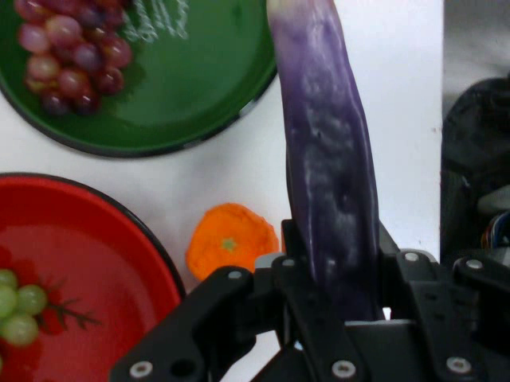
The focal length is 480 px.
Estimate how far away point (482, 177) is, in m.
0.729
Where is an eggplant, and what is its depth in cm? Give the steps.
Pixel: (331, 183)
Edges: (286, 164), (371, 154)
Size in pixels = sqrt((371 - 286)**2 + (164 - 154)**2) = 86 px
Physical size ~ 2.9 cm
Distance = focal length * physical size / size in pixels = 480 * 2.9 / 86 = 16.2 cm
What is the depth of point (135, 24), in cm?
36.1
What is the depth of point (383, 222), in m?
0.337
